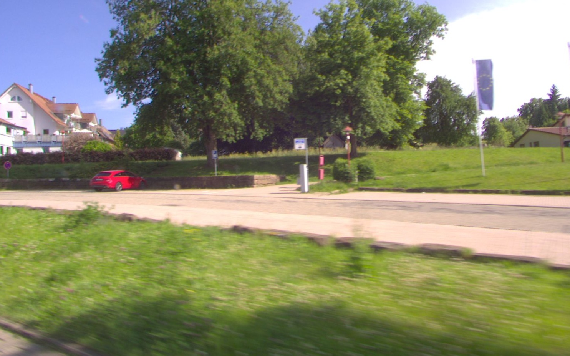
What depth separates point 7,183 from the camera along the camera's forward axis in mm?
30868

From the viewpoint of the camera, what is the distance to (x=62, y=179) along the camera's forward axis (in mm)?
32635

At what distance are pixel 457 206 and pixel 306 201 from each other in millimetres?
6569

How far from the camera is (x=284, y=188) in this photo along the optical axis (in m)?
25.2

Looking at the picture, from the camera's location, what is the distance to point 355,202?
669 inches

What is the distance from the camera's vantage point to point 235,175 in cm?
2783

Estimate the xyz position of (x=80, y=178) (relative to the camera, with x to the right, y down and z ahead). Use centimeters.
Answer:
(-1724, 5, 3229)

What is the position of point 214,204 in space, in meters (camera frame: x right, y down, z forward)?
(-2.99, 1.09, 16.23)

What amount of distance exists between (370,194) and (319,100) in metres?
12.7

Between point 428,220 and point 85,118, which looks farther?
point 85,118

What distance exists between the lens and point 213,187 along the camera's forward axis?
28.4m

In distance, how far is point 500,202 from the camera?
622 inches

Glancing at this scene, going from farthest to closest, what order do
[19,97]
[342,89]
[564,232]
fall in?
[19,97]
[342,89]
[564,232]

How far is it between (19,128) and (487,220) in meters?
60.2

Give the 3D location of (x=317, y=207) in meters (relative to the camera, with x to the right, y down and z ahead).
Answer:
(1.31, 1.12, 15.02)

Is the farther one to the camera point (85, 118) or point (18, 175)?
point (85, 118)

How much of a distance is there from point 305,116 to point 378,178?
9.23 metres

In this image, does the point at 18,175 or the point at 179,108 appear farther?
the point at 18,175

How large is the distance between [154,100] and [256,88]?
1012 centimetres

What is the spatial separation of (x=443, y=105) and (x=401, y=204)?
58.7 metres

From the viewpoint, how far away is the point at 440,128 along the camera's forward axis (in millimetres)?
71005

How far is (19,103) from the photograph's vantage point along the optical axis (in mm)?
64597

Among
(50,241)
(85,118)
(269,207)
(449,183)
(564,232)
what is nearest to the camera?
(50,241)
